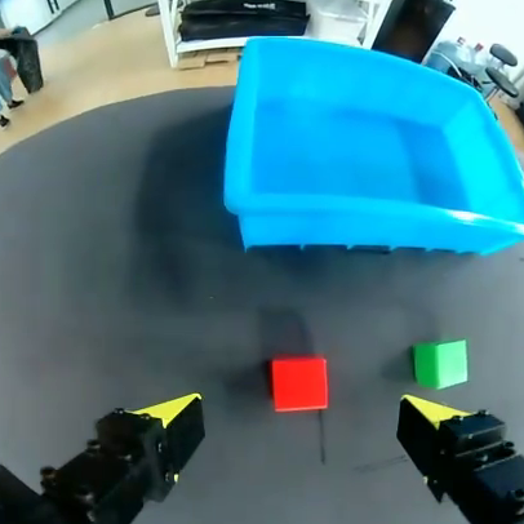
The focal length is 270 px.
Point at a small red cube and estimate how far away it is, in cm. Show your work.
Pixel: (301, 377)
Edges: (272, 385), (325, 382)
Span in the image = sqrt((325 - 272)^2 + (385 - 382)^2) = 53 px
Actual span: about 3.0 cm
Distance = focal length * actual span / span in the image = 270 * 3.0 / 53 = 15.3 cm
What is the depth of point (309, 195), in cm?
11.7
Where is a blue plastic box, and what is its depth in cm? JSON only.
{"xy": [358, 146], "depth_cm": 20.4}
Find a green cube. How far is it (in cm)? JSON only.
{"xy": [440, 362], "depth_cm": 15.8}
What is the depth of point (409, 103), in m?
0.201
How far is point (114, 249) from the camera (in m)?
0.168
